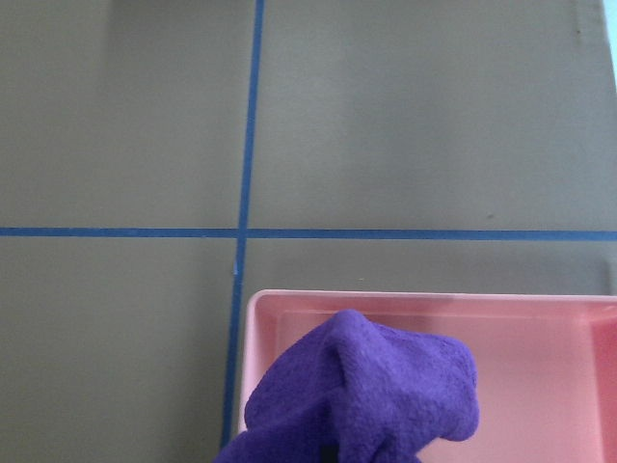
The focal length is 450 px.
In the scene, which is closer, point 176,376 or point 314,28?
point 176,376

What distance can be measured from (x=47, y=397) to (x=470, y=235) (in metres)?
0.46

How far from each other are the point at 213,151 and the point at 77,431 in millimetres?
318

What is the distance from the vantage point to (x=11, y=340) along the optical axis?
1.532 ft

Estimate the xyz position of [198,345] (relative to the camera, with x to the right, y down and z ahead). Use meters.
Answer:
(-0.113, 0.117, 0.452)

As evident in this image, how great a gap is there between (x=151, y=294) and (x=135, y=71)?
270mm

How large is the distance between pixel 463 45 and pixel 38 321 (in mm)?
559

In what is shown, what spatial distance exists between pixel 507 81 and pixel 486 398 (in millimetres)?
339

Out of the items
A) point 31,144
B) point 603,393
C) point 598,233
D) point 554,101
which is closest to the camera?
point 603,393

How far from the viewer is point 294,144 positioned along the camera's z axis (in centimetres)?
49.8

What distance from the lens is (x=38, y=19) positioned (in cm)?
56.5

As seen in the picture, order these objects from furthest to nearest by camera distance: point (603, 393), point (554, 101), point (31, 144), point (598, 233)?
point (31, 144)
point (554, 101)
point (598, 233)
point (603, 393)

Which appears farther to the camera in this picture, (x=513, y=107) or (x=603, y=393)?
(x=513, y=107)

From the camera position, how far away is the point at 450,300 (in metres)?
0.39

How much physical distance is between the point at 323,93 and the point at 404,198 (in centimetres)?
15.4

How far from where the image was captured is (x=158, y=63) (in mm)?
536

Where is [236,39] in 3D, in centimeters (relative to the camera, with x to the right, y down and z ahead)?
(-8.8, -23.0, 53.6)

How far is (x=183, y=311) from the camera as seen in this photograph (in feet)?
1.51

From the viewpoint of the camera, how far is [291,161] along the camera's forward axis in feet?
1.62

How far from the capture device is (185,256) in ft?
1.56

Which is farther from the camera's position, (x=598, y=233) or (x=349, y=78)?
(x=349, y=78)

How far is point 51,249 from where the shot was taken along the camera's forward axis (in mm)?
488

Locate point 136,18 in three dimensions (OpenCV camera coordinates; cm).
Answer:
(-21.6, -26.3, 55.3)
